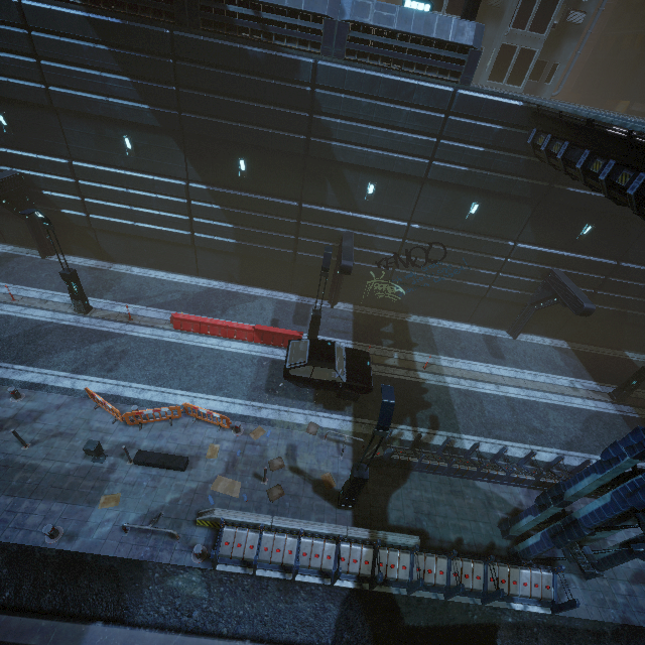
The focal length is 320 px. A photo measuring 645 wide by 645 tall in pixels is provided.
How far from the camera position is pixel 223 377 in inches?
596

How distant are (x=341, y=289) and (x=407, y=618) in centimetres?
1558

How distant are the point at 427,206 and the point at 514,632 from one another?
1730cm

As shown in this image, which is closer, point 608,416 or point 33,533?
point 33,533

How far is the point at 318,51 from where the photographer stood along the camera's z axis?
44.2 feet

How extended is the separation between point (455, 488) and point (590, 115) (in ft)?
44.8

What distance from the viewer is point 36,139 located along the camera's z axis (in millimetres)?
16234

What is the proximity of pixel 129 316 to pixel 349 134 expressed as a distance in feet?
46.6

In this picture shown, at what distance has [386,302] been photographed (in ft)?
69.1

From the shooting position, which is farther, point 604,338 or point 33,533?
point 604,338

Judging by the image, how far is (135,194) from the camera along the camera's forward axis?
17422mm

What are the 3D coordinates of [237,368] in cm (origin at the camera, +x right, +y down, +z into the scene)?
(-414, 223, 1567)

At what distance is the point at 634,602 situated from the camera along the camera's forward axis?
10.8m

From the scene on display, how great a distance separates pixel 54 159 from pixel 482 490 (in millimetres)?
25490

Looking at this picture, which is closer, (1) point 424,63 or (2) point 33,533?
(2) point 33,533

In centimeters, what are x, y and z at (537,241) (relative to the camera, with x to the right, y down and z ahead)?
(1181, -445, 1770)

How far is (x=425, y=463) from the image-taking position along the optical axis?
12.7 meters

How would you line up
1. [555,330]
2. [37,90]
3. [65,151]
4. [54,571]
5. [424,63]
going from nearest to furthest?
[54,571] → [424,63] → [37,90] → [65,151] → [555,330]

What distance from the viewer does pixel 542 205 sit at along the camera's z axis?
1647 centimetres

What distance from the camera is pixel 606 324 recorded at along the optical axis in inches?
821

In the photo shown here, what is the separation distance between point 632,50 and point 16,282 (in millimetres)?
56512

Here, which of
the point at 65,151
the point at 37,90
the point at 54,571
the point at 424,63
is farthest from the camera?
the point at 65,151

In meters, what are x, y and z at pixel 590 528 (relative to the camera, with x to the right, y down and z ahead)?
(7.18, 5.53, 8.65)
